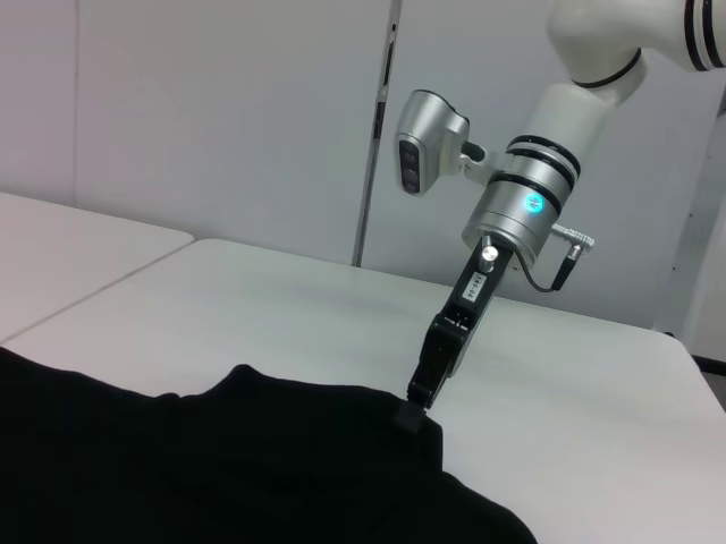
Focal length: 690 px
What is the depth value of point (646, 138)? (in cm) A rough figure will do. 74
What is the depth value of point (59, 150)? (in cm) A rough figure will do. 86
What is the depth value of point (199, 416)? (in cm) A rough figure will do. 46
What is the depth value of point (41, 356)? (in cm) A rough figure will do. 51
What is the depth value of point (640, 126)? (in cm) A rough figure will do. 74
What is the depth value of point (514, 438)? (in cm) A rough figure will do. 51
